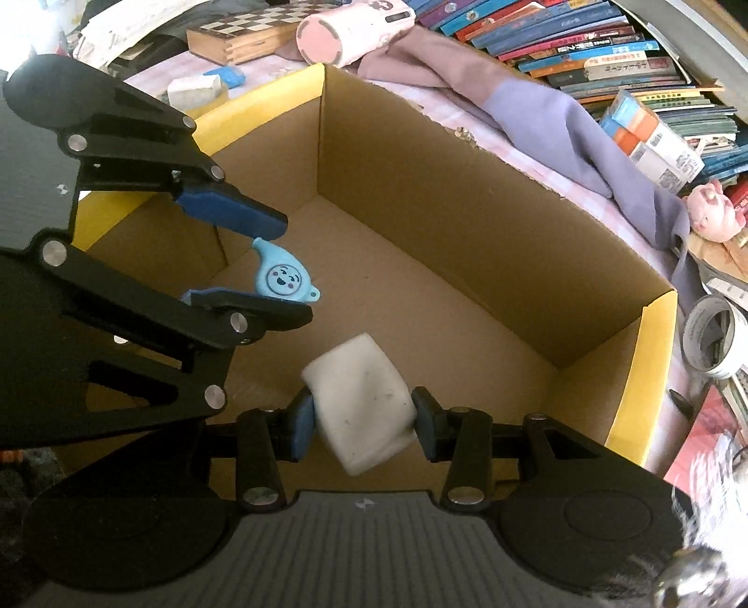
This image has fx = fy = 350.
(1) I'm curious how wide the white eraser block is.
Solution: 38 millimeters
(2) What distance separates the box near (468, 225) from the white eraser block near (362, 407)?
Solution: 127 millimeters
